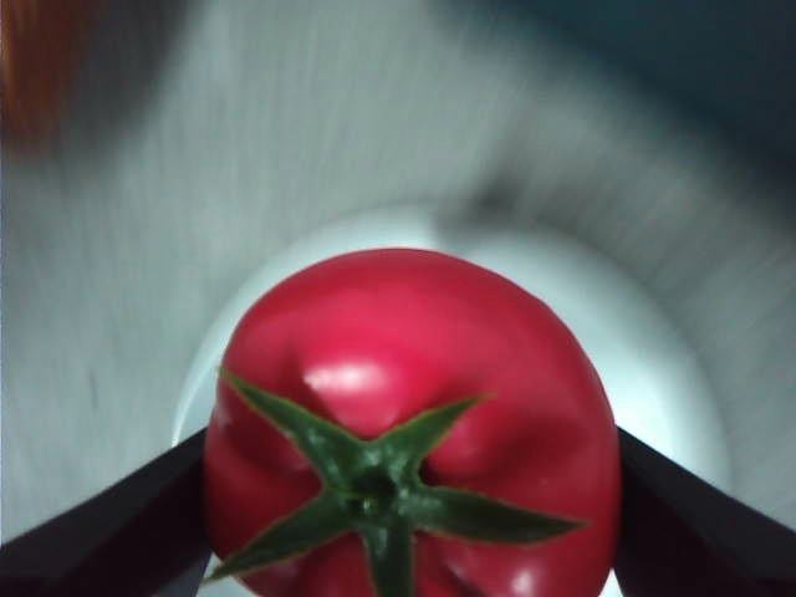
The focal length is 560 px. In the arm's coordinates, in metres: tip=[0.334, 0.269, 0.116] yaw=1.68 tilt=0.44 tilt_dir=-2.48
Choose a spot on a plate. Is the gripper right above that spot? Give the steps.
Plate: at (673, 360)
Spot straight below the gripper: (412, 431)
Gap right in the image ≈ 0.071 m
Gap up in the image ≈ 0.010 m
Image right, in the arm's axes = (cos(yaw), sin(yaw)) = (cos(1.68), sin(1.68)) = (-0.109, 0.994)
Image up, in the arm's axes = (-sin(yaw), cos(yaw)) = (-0.994, -0.109)
Move = gap right × image right + gap up × image up = 0.071 × (-0.109, 0.994) + 0.010 × (-0.994, -0.109) = (-0.018, 0.069) m
Goal = tip + move = (0.334, 0.269) + (-0.018, 0.069) = (0.316, 0.338) m
Distance to move = √((-0.018)² + 0.069²) = 0.071 m
Lined up (within 0.02 m)? 0.071 ≥ 0.02, so no
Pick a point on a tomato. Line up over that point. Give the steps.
Tomato: at (411, 411)
Spot straight below the gripper: (412, 431)
Gap right in the image ≈ 0.011 m
Gap up in the image ≈ 0.015 m
Image right, in the arm's axes = (cos(yaw), sin(yaw)) = (cos(1.68), sin(1.68)) = (-0.109, 0.994)
Image up, in the arm's axes = (-sin(yaw), cos(yaw)) = (-0.994, -0.109)
Move = gap right × image right + gap up × image up = 0.011 × (-0.109, 0.994) + 0.015 × (-0.994, -0.109) = (-0.016, 0.009) m
Goal = tip + move = (0.334, 0.269) + (-0.016, 0.009) = (0.318, 0.278) m
Distance to move = √((-0.016)² + 0.009²) = 0.018 m
Lined up before moving (within 0.02 m)? 0.018 < 0.02, so yes
